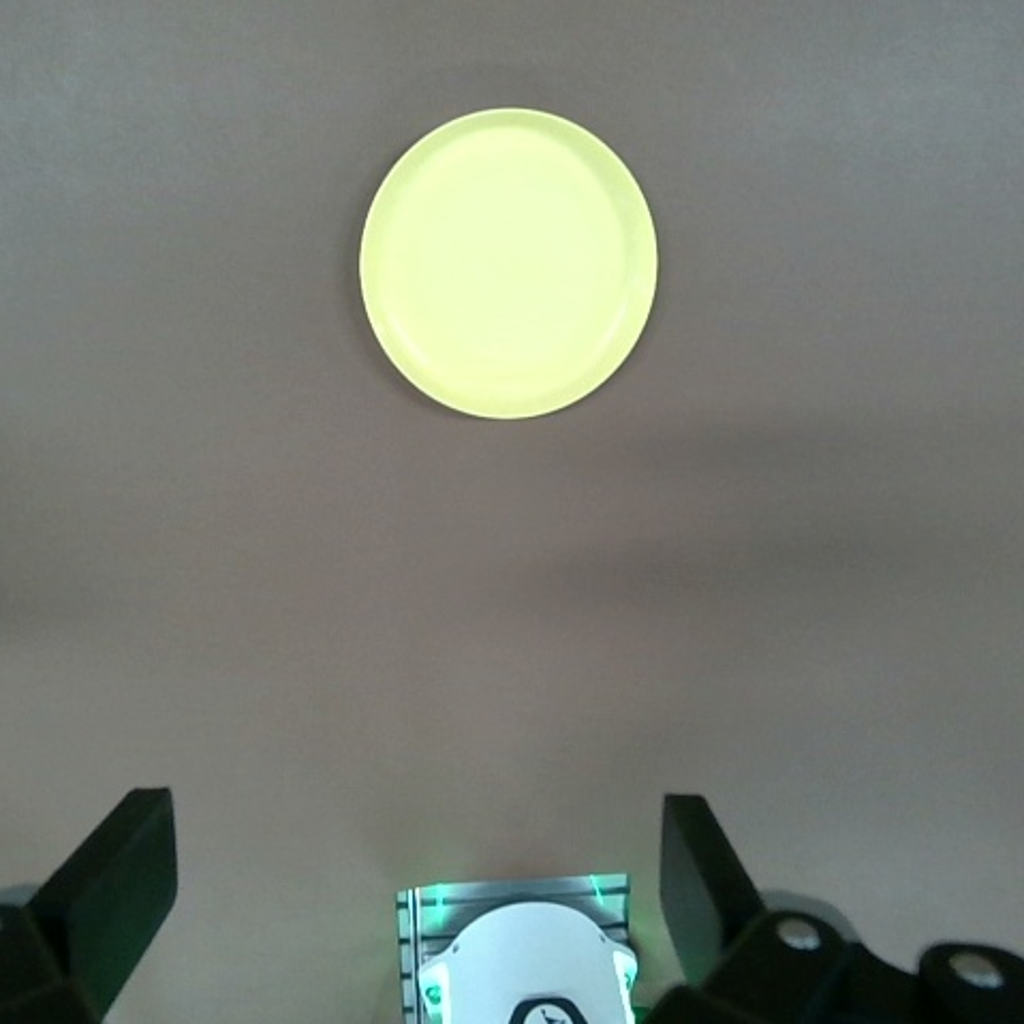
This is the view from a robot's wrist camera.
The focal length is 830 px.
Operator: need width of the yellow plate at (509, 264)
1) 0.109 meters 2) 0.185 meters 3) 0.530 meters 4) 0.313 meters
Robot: 2
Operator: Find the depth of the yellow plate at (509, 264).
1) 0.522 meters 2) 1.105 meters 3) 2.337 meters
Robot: 1
